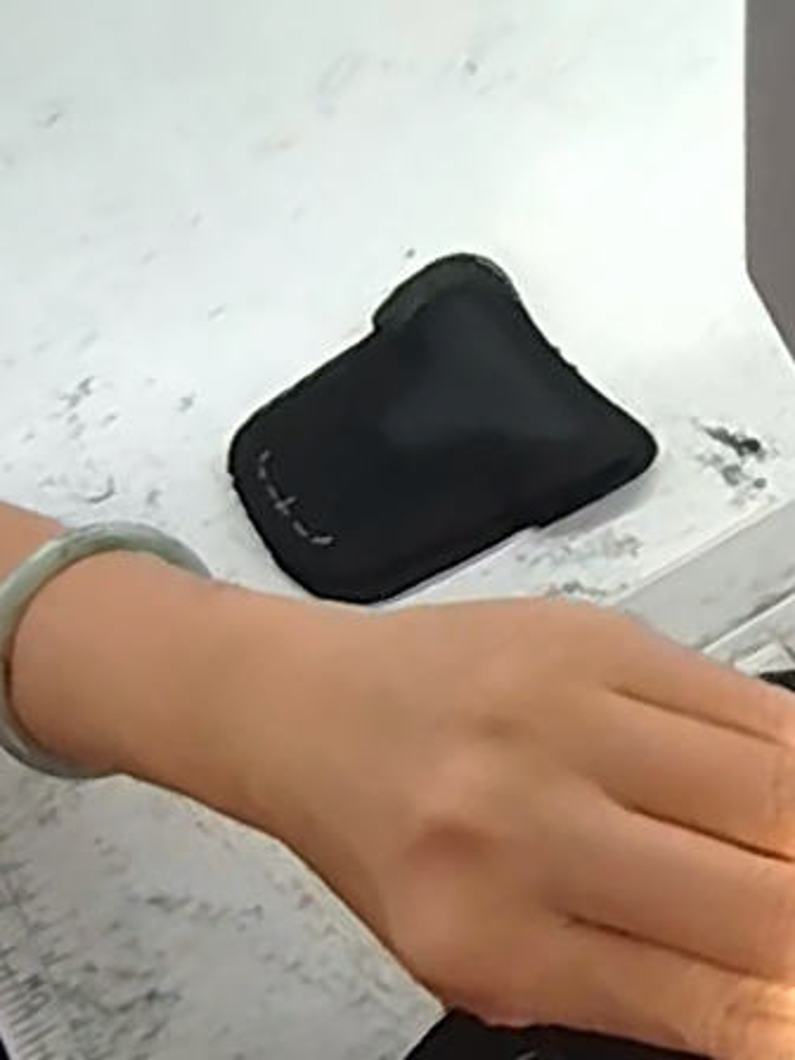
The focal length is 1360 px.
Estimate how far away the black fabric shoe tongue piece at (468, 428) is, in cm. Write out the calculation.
Edges: (292, 581), (556, 347)
Real size ≈ 12.3 cm
Size in the image = sqrt((556 - 292)^2 + (581 - 347)^2) = 353 px
Depth = focal length * real size / size in the image = 1360 * 12.3 / 353 = 47.4 cm
